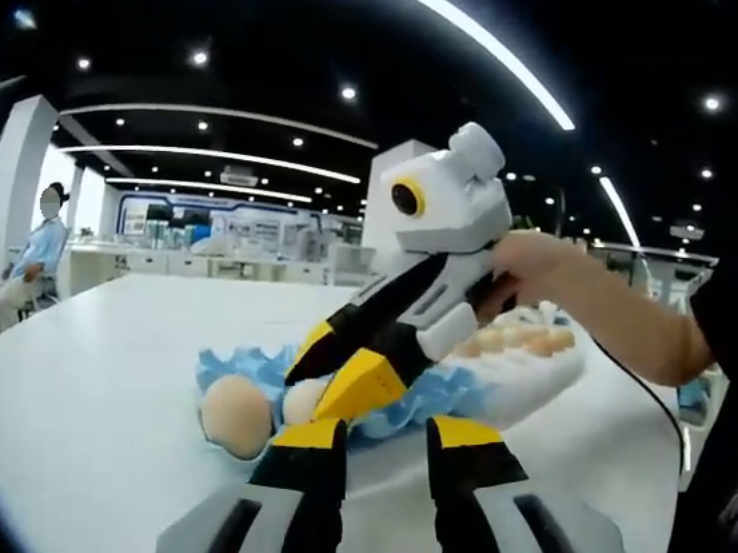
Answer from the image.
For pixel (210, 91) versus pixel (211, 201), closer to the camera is pixel (210, 91).
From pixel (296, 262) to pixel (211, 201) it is 3.8 m.
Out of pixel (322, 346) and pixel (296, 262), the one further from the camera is pixel (296, 262).
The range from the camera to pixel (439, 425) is 0.1 m.
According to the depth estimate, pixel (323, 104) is 3.2 m from the camera.
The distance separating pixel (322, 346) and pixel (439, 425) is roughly 0.1 m.
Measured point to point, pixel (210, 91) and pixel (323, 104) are 1.6 m apart.
